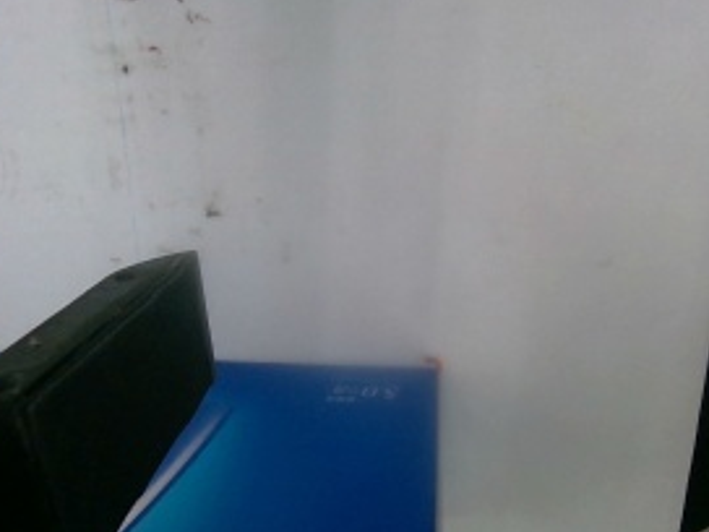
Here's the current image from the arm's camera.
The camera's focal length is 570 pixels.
How far is the surface at <506, 95> away from the surface at <311, 402>? Give it in centimetres. Tell me briefly.
Looks like 17.0 cm.
Find the distance between the surface at <170, 129> and the camera. Give it in centimetres. Tell me briefly.
Maybe 28.4 cm.
What's the distance from my viewpoint to the surface at <606, 56>? Give it in centimetres. Answer in a sentence.
It's roughly 24.4 cm from the lens.
How much distance separates the camera from the surface at <564, 277>? Give it in centimetres. Answer in a sentence.
I'd say 27.6 cm.
what is distance of the surface at <454, 89> to the camera
Give it in centimetres. Tell me briefly.
Maybe 25.8 cm.
I want to know how far the surface at <311, 402> is from the camera. Give it in centimetres. Tell me briefly.
Maybe 27.0 cm.
Depth reading at the surface at <506, 95>? Give it in centimetres. Tell me briefly.
Depth: 25.5 cm.
What's the depth to the surface at <475, 217>? Give it in centimetres. Answer in a sentence.
It's 27.3 cm away.
